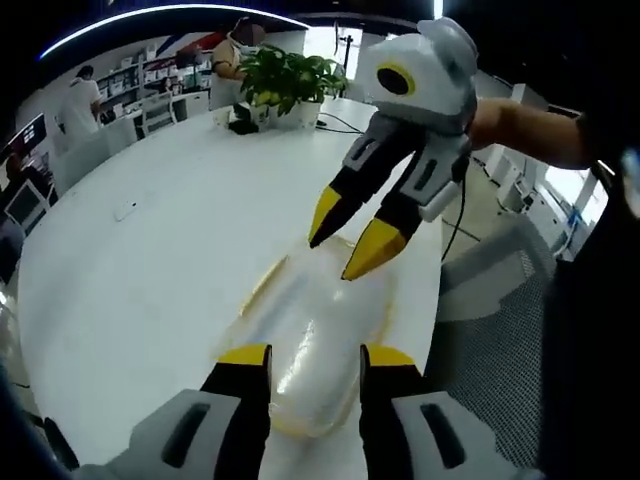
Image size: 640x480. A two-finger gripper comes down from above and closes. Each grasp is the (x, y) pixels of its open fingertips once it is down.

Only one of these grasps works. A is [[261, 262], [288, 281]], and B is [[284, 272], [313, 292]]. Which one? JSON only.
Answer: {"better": "A", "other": "misses"}

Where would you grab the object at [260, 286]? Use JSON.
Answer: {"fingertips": [[261, 269], [280, 281]]}

